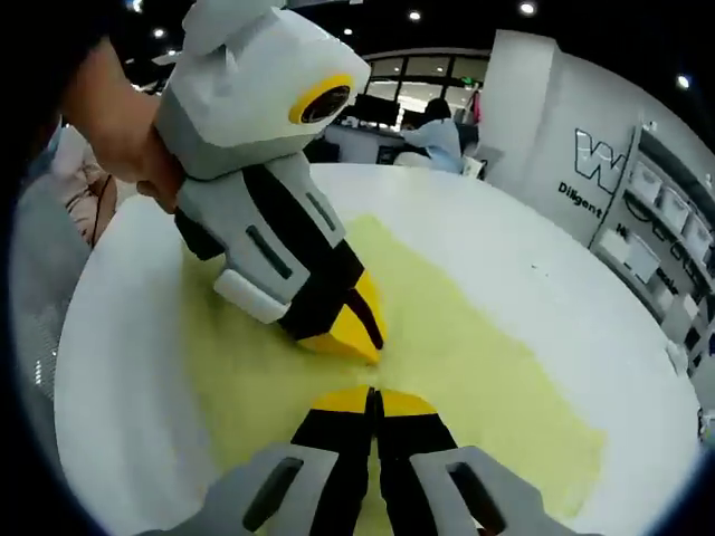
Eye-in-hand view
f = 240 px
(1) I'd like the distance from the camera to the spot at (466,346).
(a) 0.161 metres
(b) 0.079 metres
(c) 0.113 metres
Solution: a
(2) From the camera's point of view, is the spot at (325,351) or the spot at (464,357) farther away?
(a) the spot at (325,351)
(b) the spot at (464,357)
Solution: b
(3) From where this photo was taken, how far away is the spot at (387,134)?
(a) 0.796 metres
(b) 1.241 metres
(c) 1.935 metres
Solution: c
